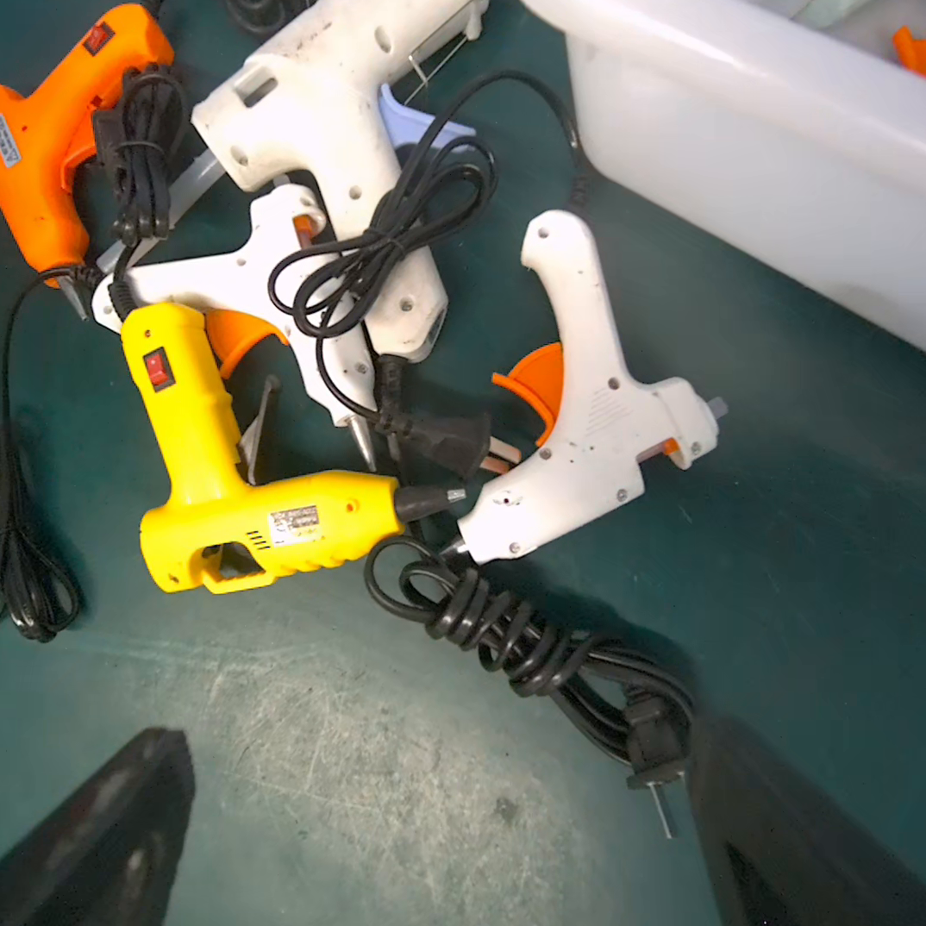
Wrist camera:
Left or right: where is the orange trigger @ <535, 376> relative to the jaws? right
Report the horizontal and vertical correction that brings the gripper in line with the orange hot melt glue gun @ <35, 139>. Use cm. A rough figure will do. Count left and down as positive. 19, -9
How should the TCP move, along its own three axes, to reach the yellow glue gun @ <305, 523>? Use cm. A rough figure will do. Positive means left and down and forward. 5, 4, 13
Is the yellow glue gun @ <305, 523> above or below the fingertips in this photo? above
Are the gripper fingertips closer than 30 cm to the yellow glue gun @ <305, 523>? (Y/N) Y
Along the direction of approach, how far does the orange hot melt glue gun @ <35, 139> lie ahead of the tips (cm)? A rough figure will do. 24
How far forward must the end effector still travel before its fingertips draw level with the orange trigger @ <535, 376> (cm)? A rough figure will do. 17
